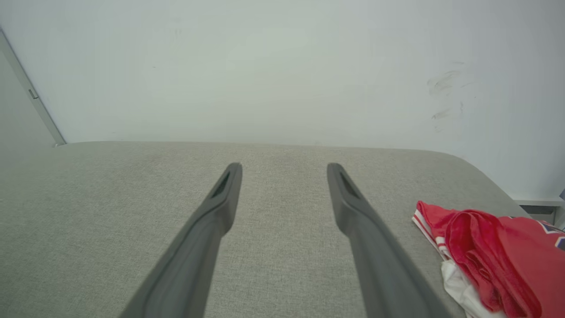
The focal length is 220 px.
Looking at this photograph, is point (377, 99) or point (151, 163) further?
point (377, 99)

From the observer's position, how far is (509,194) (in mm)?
695

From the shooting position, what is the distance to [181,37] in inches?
23.58

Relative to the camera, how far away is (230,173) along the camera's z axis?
9.7 centimetres

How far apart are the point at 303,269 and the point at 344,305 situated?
5.4 cm

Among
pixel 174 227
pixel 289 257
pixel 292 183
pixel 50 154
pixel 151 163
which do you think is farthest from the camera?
pixel 50 154

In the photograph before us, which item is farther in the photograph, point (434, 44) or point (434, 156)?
point (434, 44)

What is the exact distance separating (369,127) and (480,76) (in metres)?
0.31

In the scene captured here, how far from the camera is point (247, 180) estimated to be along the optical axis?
382 millimetres

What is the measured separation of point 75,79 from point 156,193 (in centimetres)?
70.8

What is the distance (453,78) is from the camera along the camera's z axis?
560 millimetres

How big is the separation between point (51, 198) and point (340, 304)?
48.6 cm

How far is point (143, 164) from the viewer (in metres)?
0.44

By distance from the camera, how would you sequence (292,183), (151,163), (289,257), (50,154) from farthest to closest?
(50,154), (151,163), (292,183), (289,257)

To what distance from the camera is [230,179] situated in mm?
92

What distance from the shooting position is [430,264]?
24.2cm

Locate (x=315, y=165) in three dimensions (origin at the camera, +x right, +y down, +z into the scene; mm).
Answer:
(67, 18, 423)

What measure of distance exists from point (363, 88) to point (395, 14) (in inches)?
7.23

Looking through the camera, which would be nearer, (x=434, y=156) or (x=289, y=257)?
(x=289, y=257)

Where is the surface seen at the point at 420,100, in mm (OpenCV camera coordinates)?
(395, -161, 601)

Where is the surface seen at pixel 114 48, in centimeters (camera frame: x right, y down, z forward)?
(-51.3, -33.3, 64.2)

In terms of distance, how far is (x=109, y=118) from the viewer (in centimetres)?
77.9

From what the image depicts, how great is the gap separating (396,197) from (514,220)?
0.451ft
